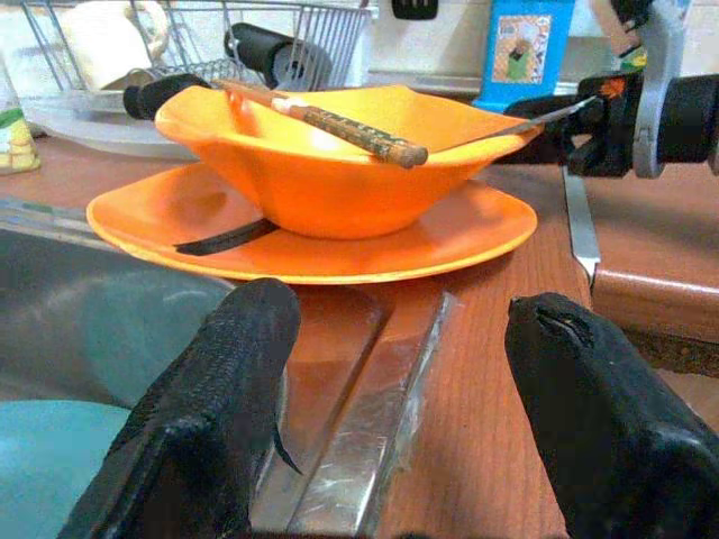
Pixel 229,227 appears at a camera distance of 248 mm.
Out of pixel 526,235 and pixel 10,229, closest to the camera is pixel 526,235.
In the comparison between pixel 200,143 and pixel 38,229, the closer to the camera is pixel 200,143.
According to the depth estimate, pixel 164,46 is 465 mm from the camera.
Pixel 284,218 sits 219 mm from the camera.
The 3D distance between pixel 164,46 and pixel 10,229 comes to 285 mm.
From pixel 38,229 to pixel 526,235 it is 274 mm.
